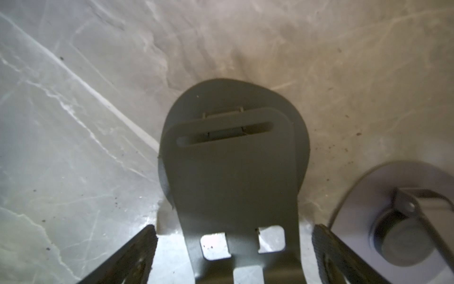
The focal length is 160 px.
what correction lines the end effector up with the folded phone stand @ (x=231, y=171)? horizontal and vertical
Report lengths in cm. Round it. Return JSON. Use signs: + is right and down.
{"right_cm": 0, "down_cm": -4}

